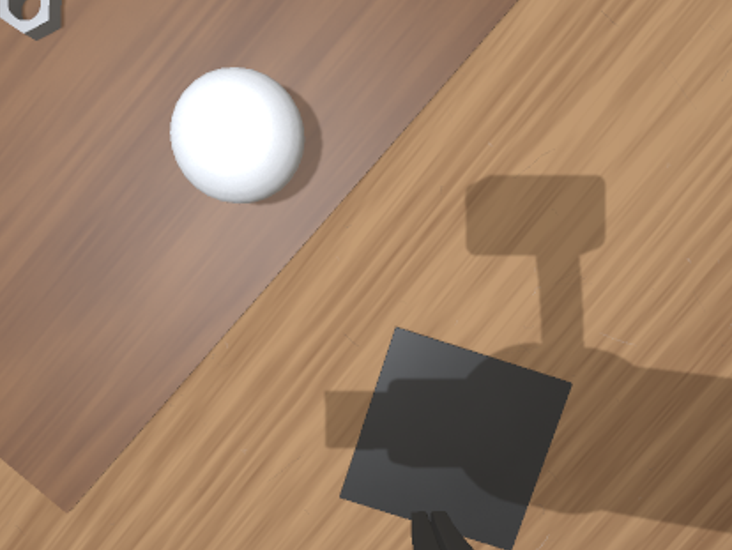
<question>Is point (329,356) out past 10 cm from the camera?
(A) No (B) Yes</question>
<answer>(B) Yes</answer>
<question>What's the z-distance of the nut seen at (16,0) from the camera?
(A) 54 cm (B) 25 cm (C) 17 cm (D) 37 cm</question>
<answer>(B) 25 cm</answer>
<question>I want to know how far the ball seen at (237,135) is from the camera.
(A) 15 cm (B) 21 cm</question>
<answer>(B) 21 cm</answer>
